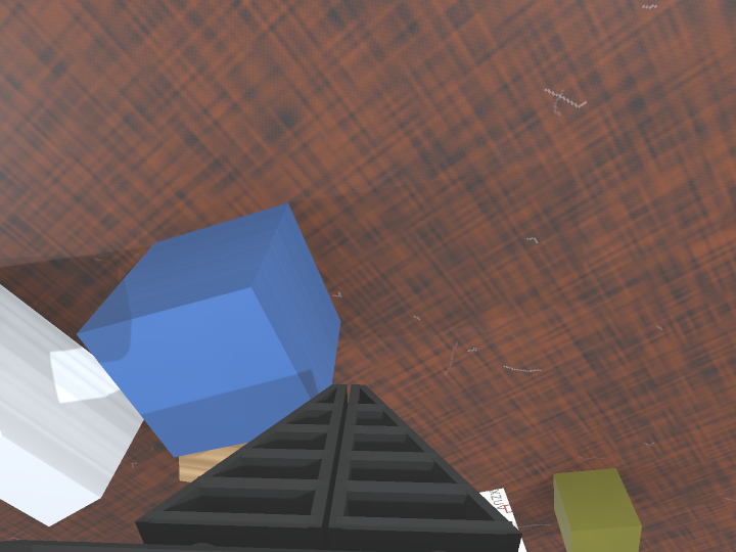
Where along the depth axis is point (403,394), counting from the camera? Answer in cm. 21.4cm
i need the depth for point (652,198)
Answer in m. 0.163m
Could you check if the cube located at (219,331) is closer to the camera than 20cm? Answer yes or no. yes
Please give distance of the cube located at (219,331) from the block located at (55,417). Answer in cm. 9.9cm
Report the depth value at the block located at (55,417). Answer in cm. 18.4cm
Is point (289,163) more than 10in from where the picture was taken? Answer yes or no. no
